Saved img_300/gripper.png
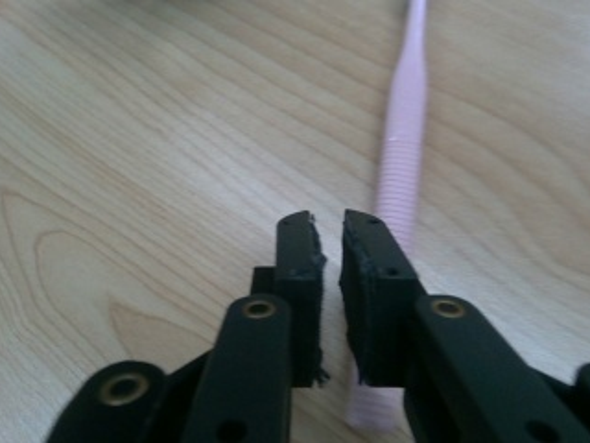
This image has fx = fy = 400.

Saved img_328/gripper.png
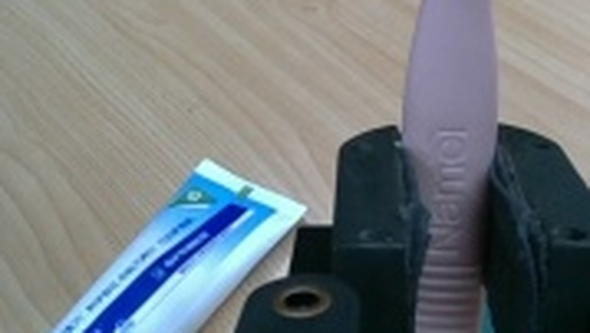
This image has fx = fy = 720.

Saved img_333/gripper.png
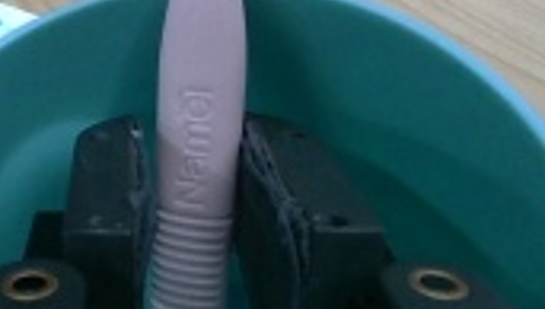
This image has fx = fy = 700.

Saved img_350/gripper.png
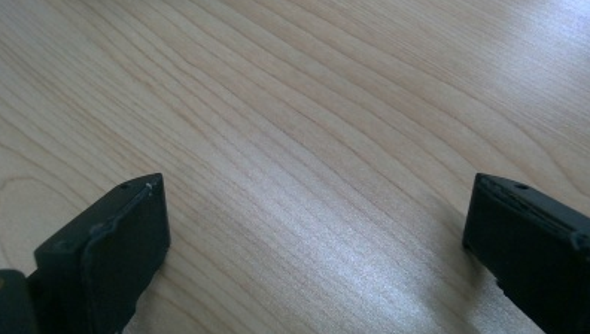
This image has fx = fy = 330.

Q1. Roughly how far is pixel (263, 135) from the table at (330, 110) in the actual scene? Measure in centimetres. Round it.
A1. 3 centimeters

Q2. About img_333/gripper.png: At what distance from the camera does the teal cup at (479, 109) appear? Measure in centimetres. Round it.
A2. 9 centimeters

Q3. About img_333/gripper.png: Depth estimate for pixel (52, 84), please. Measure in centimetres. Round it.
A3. 10 centimeters

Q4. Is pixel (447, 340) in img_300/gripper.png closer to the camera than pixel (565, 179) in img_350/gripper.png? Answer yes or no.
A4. yes

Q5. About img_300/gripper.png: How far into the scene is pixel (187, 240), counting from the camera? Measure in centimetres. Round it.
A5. 14 centimeters

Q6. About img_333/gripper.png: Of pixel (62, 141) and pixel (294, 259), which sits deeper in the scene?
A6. pixel (62, 141)

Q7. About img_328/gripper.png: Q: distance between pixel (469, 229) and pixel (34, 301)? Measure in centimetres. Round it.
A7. 26 centimeters

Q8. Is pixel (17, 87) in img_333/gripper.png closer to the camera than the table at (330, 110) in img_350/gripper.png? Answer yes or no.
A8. yes

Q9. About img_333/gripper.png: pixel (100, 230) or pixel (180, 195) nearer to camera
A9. pixel (100, 230)

